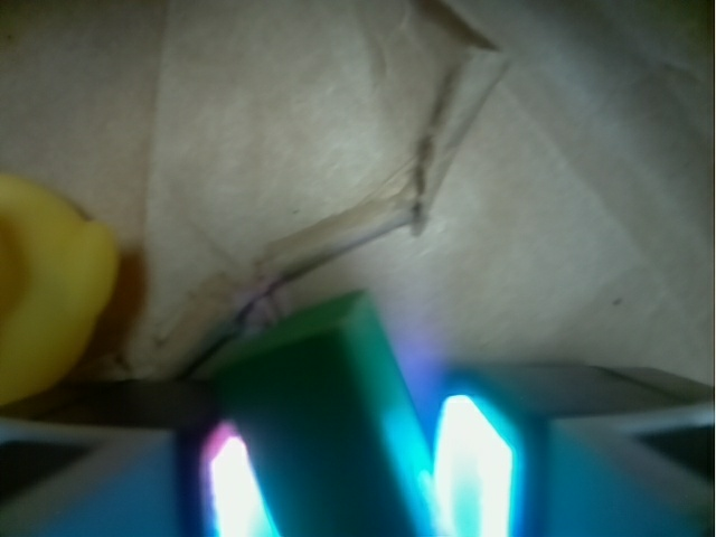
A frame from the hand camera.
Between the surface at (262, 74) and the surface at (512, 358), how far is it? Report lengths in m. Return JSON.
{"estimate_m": 0.091}

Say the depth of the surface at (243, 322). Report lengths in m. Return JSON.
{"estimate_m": 0.086}

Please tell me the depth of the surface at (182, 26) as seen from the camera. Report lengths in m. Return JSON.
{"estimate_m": 0.086}

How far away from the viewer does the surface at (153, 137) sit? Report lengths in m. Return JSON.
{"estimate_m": 0.087}

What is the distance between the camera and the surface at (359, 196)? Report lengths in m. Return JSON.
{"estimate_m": 0.087}

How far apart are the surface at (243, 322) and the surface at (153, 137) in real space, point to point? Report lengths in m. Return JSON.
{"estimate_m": 0.050}

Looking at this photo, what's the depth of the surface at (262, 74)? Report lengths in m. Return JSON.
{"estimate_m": 0.086}

